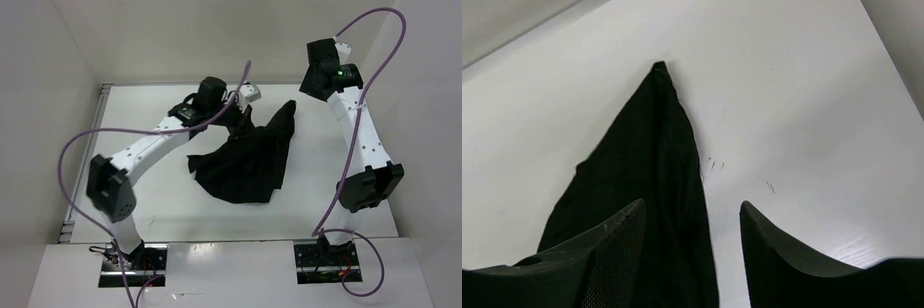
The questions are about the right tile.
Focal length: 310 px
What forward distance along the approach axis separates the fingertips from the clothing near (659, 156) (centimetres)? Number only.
20.7
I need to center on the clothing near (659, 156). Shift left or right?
left
